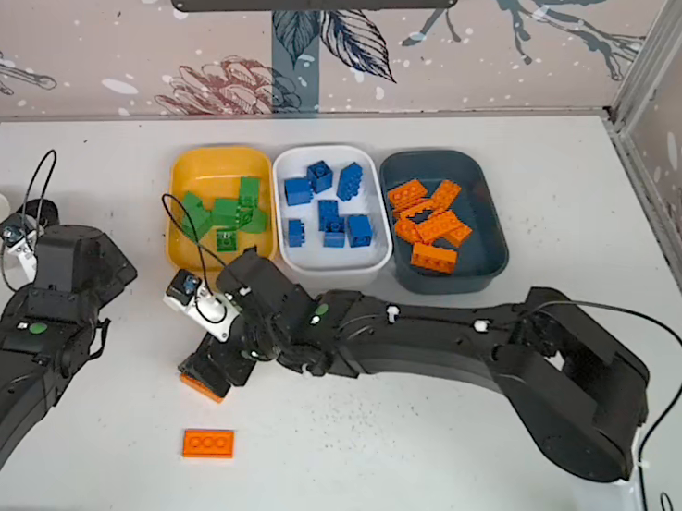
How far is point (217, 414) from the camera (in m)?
0.889
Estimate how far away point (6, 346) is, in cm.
59.6
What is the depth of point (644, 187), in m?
1.191
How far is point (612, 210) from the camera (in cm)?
109.5
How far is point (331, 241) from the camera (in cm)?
102.2
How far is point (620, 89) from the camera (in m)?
1.225
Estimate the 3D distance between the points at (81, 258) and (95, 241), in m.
0.022
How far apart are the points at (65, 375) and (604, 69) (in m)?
1.059
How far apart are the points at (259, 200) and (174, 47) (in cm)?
29.8
